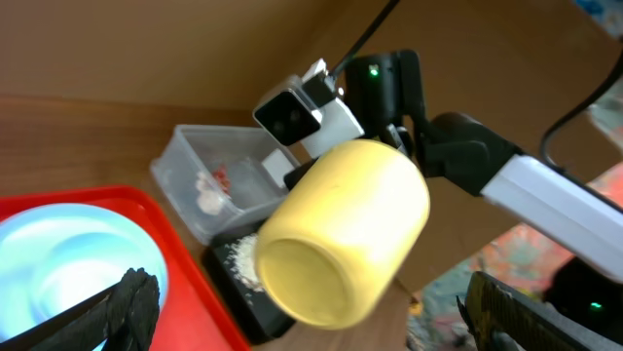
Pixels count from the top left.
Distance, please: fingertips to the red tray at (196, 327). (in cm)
approx 39 centimeters
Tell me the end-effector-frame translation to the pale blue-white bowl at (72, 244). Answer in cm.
The gripper should go 28 centimeters left, 16 centimeters down and 22 centimeters forward.
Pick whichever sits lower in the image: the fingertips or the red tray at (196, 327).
The red tray at (196, 327) is lower in the image.
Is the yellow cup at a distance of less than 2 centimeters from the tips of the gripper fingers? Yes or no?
no
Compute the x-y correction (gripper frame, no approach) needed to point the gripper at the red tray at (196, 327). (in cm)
The in-plane displacement from the gripper axis to the red tray at (196, 327) amounts to 15 centimeters left and 29 centimeters down.
